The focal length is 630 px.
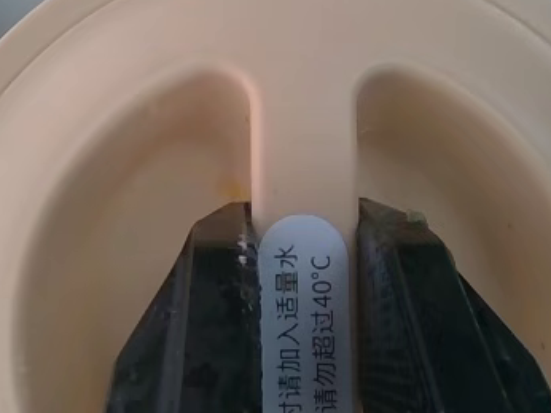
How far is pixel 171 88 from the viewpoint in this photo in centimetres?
9.7

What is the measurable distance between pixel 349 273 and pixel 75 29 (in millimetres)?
58

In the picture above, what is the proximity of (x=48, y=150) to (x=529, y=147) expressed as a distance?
0.245ft

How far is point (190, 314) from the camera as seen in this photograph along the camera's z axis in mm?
69

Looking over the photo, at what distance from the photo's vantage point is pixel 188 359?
0.064 m

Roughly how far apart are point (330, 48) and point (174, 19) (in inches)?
1.00

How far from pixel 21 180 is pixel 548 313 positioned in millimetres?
85

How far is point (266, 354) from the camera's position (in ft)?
0.282

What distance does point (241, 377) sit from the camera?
6.1 cm

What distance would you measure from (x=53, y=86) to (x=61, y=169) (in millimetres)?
14

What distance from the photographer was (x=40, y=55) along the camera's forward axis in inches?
3.82

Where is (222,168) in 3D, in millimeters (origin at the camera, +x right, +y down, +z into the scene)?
(-9, -7, 106)

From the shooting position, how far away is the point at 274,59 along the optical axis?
0.320 ft

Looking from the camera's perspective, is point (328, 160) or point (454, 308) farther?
point (328, 160)

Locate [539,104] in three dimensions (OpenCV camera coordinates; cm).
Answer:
(4.1, -1.6, 10.0)

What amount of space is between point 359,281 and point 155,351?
3.4cm

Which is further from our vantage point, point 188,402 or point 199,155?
point 199,155

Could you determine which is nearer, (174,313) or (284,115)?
(174,313)

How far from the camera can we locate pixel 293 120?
94mm

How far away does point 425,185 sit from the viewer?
0.113 metres

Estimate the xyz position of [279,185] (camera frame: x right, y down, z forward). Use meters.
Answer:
(0.000, -0.003, 0.090)
